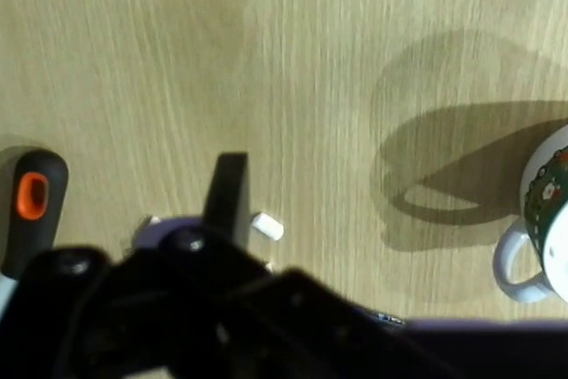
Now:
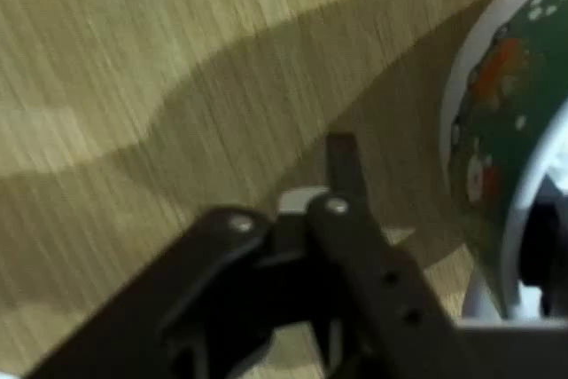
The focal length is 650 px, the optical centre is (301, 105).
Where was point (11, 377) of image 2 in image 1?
[275, 221]
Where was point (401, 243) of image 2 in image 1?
[470, 209]
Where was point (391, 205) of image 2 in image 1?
[477, 192]
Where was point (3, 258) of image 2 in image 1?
[296, 165]
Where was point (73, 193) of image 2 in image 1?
[341, 146]
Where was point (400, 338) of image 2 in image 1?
on the gripper
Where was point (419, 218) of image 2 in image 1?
[487, 202]
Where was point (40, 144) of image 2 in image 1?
[337, 121]
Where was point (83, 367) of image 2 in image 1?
on the gripper
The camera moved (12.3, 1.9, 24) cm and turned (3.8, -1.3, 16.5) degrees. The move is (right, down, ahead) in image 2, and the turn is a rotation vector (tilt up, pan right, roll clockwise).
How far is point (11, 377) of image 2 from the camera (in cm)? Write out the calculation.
Same point in image 1: (275, 221)
Lens distortion: small
Without the rotation = (275, 221) rotated by (-3.8, 1.3, -16.5) degrees = (330, 266)
Parallax in x = 330 - 11 = 319 px
Pixels from centre = 330 - 301 = 29 px
Depth = (focal length · move right - pixels from centre · move ahead) / parallax = (650 · 12.3 - 29 · 24) / 319 = (7995 - 696) / 319 = 7299 / 319 = 22.9 cm
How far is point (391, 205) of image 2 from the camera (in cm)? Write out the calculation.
Same point in image 1: (477, 192)
Lens distortion: small
Without the rotation = (477, 192) rotated by (-3.8, 1.3, -16.5) degrees = (518, 180)
Parallax in x = 518 - 391 = 127 px
Pixels from centre = 518 - 301 = 217 px
Depth = (focal length · move right - pixels from centre · move ahead) / parallax = (650 · 12.3 - 217 · 24) / 127 = (7995 - 5208) / 127 = 2787 / 127 = 21.9 cm
